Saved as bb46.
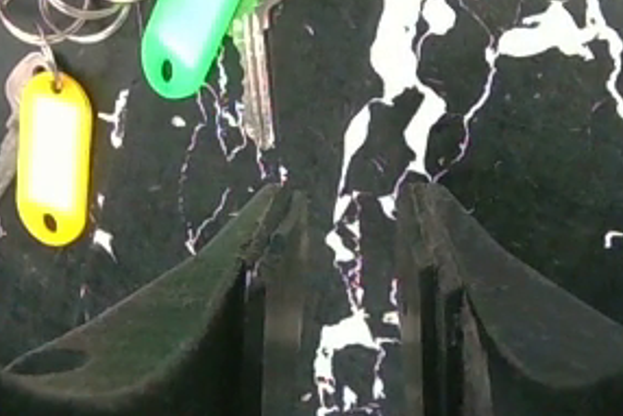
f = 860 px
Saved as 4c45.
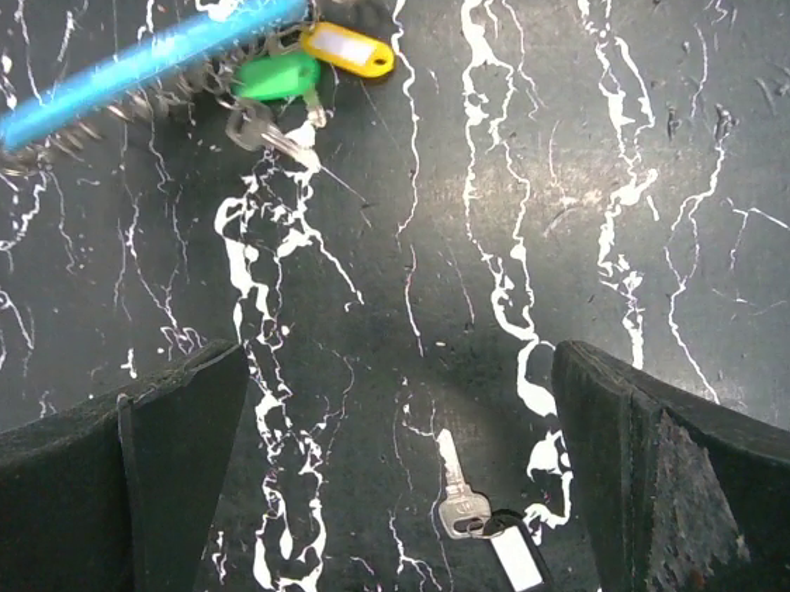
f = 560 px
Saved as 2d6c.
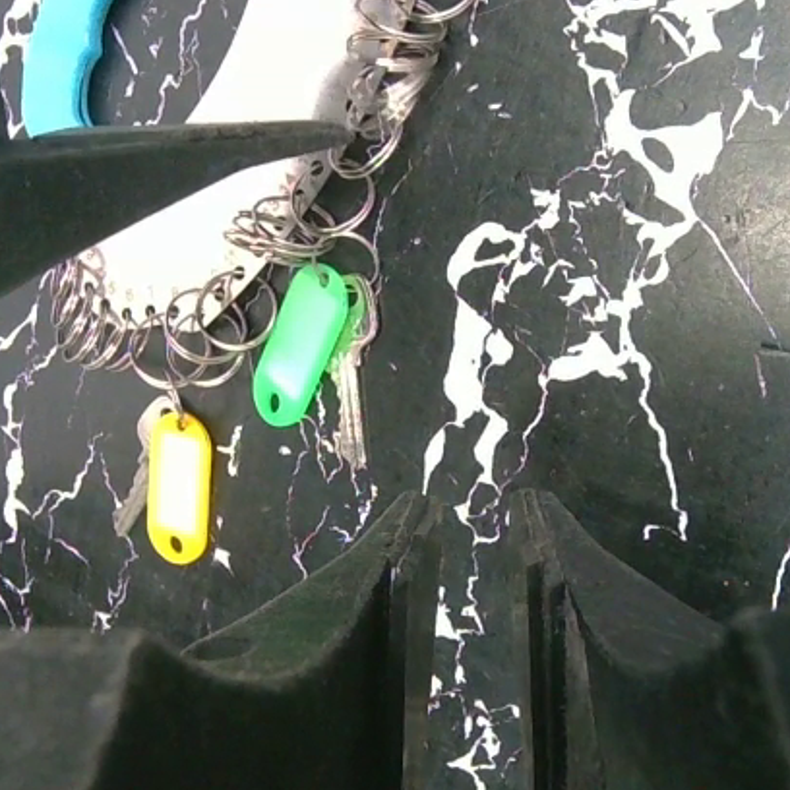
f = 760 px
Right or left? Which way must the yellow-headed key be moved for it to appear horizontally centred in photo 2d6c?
right
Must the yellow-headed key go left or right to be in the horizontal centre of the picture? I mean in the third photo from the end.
right
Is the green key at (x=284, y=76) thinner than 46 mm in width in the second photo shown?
Yes.
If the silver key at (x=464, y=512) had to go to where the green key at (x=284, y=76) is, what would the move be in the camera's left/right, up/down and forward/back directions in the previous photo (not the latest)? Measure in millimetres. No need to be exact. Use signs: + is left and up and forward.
[88, 212, 5]
